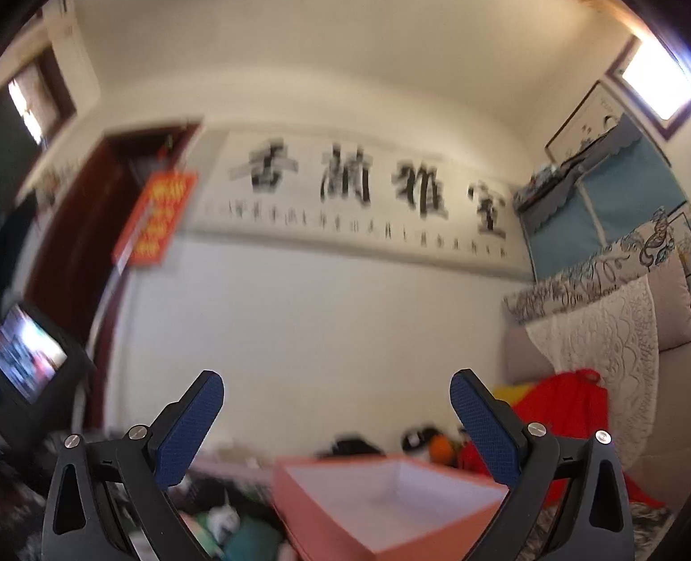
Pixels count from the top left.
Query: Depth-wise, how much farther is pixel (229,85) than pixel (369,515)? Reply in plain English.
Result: Seen from the camera, pixel (229,85) lies further off than pixel (369,515) by about 115.5 centimetres.
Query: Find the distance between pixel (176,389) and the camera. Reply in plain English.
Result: Pixel (176,389) appears at a camera distance of 79.6 centimetres.
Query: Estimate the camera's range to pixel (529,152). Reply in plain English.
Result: In this image, the depth of pixel (529,152) is roughly 191.6 centimetres.
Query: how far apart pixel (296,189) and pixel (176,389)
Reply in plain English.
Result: In the real scene, pixel (296,189) and pixel (176,389) are separated by 97.6 centimetres, point to point.
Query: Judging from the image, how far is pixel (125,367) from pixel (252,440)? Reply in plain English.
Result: The real-world distance between pixel (125,367) and pixel (252,440) is approximately 60.1 centimetres.
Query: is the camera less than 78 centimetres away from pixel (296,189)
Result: No
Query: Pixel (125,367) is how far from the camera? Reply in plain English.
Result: The scene depth at pixel (125,367) is 78.7 centimetres.
